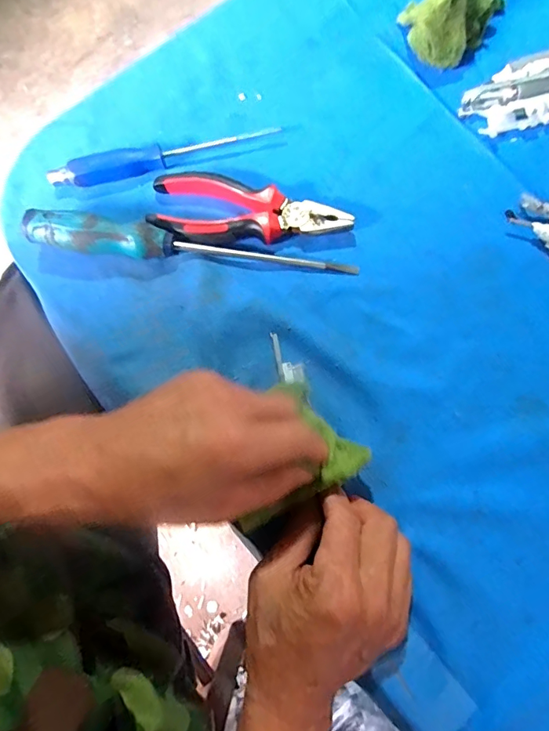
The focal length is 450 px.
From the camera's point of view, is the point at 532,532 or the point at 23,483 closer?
the point at 23,483

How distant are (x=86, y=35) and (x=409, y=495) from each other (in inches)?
55.20

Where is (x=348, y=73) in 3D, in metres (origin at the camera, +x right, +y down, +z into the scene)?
(0.067, -0.261, 0.405)

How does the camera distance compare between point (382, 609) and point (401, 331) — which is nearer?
point (382, 609)

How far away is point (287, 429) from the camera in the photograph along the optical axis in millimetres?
247

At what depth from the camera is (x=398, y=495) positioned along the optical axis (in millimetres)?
314

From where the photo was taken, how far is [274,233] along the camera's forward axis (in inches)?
13.95

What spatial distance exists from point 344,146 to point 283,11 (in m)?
0.145

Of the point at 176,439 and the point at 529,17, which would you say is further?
the point at 529,17

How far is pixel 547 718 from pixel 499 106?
0.461m

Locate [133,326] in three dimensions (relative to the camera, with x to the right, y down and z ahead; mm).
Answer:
(-109, -30, 361)

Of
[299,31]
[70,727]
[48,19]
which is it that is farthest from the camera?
[48,19]

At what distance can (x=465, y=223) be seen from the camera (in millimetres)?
366

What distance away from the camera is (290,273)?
35.7 cm

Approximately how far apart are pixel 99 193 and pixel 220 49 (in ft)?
0.563

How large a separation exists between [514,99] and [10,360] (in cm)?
47.6

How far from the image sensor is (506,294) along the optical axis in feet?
1.150

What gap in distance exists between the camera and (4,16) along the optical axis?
124.5cm

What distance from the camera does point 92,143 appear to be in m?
0.389

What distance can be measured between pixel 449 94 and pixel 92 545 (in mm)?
485

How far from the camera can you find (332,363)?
0.337 meters

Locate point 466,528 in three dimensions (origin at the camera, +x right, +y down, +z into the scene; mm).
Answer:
(135, 115, 308)

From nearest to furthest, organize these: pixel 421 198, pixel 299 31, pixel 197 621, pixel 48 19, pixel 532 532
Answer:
pixel 532 532 < pixel 421 198 < pixel 299 31 < pixel 197 621 < pixel 48 19
